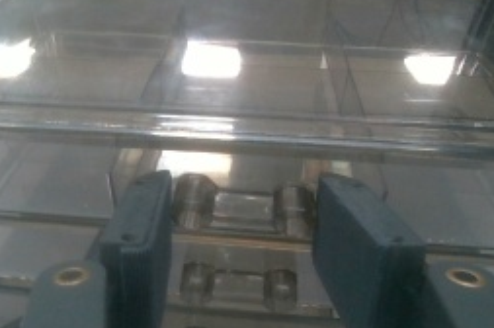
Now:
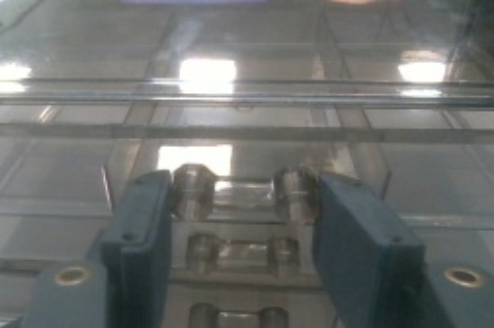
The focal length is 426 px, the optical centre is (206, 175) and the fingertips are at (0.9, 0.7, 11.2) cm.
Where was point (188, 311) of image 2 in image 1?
out of view
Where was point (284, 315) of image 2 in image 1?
out of view
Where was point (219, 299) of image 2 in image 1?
[214, 324]
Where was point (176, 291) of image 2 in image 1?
[170, 316]
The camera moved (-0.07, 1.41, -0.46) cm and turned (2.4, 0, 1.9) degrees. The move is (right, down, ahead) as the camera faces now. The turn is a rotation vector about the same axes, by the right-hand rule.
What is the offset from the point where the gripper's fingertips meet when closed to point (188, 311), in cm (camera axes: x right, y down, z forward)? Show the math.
Match in image 1: out of view, so can't triangulate
Depth ≈ 15.4 cm
Right of the camera = (x − centre x) × depth / focal length = (188 − 206) × 15.4 / 426 = -0.7 cm
Down from the camera = (y − centre y) × depth / focal length = (311 − 175) × 15.4 / 426 = 4.9 cm
Offset = (right, down, depth) − fingertips = (-0.7, 4.9, 15.4) − (0.9, 0.7, 11.2) = (-1.6, 4.2, 4.2) cm
If I closed now, would that point be between the fingertips? no
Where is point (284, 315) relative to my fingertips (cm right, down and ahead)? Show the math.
Match in image 1: out of view, so can't triangulate
Depth ≈ 15.0 cm
Right of the camera = (x − centre x) × depth / focal length = (284 − 206) × 15.0 / 426 = 2.7 cm
Down from the camera = (y − centre y) × depth / focal length = (315 − 175) × 15.0 / 426 = 4.9 cm
Offset = (right, down, depth) − fingertips = (2.7, 4.9, 15.0) − (0.9, 0.7, 11.2) = (1.8, 4.2, 3.8) cm
If I closed now, would that point be between the fingertips? no
